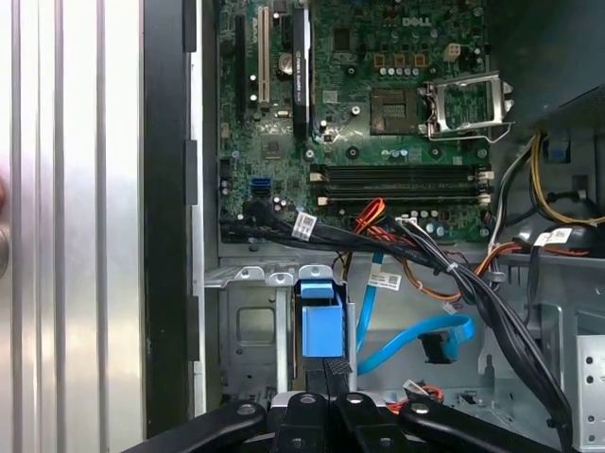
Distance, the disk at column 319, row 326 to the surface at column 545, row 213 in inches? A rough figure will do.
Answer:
~9 inches.
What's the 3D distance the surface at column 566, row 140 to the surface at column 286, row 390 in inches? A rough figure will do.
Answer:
~14 inches.
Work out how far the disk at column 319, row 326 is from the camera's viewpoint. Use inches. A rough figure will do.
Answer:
~8 inches.
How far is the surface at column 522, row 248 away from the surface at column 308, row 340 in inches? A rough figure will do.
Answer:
~8 inches.
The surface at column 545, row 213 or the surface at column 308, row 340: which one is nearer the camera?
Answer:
The surface at column 308, row 340.
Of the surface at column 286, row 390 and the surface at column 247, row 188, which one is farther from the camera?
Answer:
The surface at column 247, row 188.
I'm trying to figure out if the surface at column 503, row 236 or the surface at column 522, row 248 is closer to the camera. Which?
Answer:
The surface at column 522, row 248.
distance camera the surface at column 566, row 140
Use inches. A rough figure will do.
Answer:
~14 inches.
